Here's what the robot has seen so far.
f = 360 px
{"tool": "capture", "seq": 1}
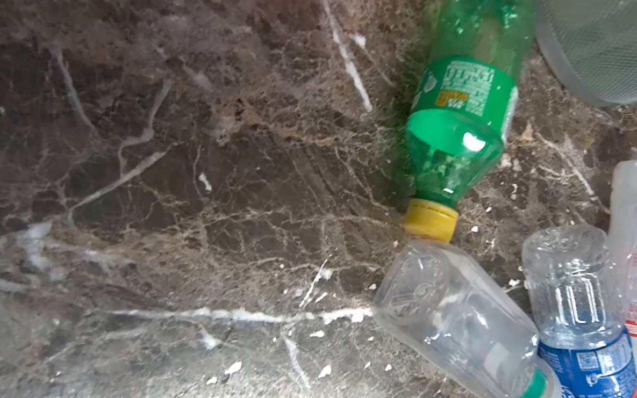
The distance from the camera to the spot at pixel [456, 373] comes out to 19.0 cm.
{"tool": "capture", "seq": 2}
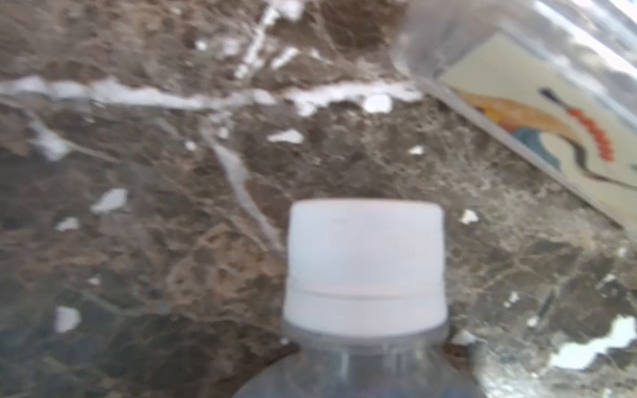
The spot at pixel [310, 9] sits 10.8 cm from the camera.
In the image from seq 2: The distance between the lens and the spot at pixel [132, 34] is 10.9 cm.
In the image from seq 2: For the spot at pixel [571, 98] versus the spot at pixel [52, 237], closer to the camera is the spot at pixel [571, 98].
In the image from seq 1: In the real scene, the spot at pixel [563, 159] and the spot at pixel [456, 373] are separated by 21.9 cm, point to point.
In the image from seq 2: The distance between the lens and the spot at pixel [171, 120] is 10.7 cm.
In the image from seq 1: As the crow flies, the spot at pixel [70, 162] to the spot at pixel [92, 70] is 4.2 cm.
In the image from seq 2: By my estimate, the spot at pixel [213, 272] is 10.4 cm from the camera.
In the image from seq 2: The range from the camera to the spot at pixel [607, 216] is 10.2 cm.
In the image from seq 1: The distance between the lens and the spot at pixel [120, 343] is 18.9 cm.
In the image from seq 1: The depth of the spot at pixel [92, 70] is 18.9 cm.
